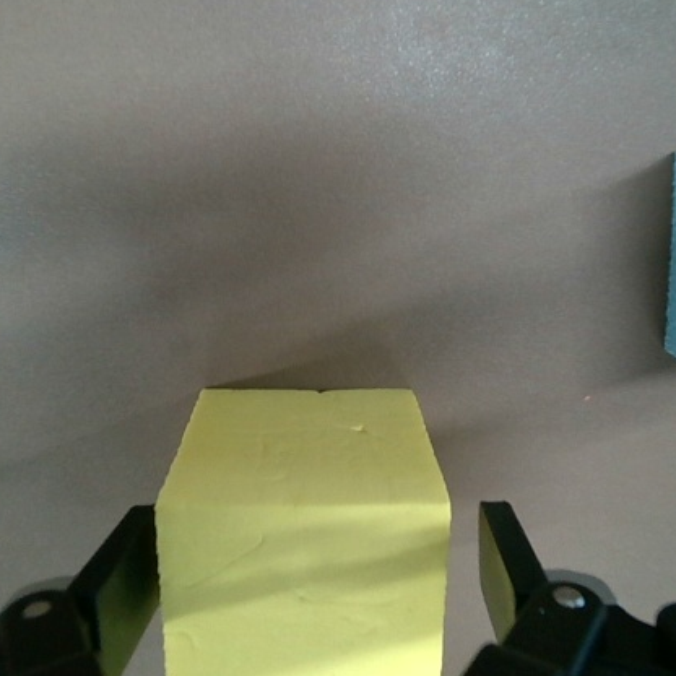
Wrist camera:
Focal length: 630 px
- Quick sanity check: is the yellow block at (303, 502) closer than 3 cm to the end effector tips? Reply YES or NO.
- NO.
